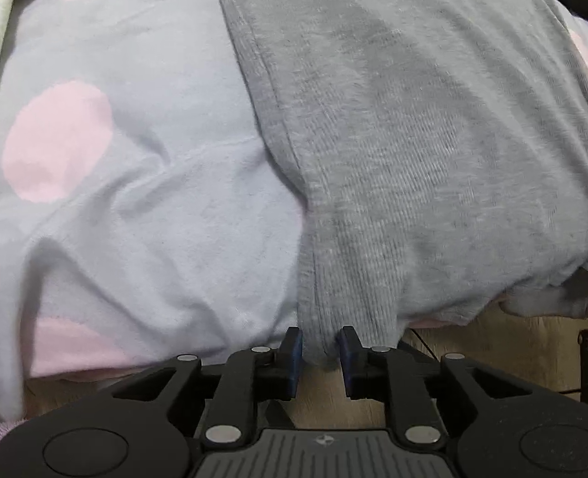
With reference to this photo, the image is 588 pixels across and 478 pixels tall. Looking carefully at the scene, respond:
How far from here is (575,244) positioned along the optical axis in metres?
0.170

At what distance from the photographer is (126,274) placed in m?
0.147

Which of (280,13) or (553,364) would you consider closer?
(280,13)

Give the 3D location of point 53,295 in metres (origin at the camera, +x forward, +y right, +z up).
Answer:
(0.139, -0.122, -0.026)

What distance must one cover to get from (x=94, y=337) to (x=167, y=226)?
0.216 ft

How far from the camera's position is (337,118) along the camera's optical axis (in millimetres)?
165

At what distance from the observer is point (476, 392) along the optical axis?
6.7 cm

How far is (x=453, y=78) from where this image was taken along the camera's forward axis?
6.82 inches

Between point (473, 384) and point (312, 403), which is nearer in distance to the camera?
point (473, 384)

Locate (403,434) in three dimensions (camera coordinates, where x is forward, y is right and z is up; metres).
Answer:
(0.057, 0.021, -0.038)

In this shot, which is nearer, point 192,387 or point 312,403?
point 192,387

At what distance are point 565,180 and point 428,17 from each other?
0.484ft

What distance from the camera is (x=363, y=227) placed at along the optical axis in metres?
0.155

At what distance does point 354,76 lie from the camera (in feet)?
0.559

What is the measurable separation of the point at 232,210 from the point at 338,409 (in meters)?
0.621

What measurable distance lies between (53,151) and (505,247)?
10.07 inches

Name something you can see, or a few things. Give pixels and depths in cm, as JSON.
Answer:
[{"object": "grey garment", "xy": [368, 155], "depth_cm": 16.2}]

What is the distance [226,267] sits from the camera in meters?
0.154
